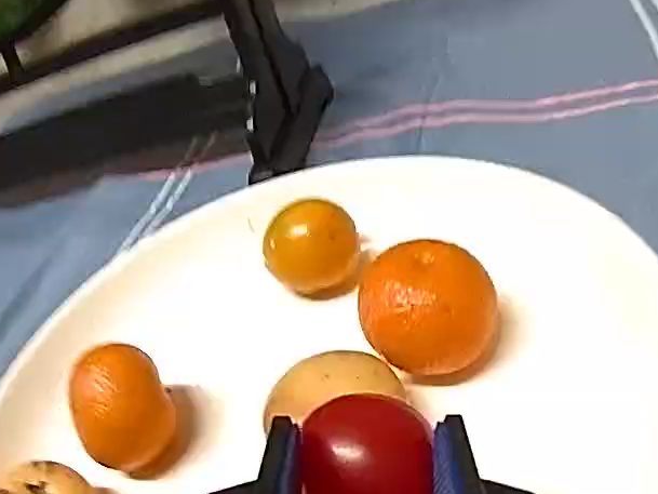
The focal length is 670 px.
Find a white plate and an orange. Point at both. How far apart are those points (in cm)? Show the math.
White plate: at (587, 409), depth ~ 19.0 cm
Orange: at (425, 296), depth ~ 20.5 cm
Gap across the image ~ 5.9 cm
Depth gap = 20.5 - 19.0 = 1.5 cm
Straight-line distance = sqrt(gap across the image**2 + depth gap**2) = sqrt(5.9**2 + 1.5**2) = 6.1 cm
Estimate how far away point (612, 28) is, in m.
0.36
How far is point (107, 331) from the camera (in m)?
0.28
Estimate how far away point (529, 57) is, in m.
0.37
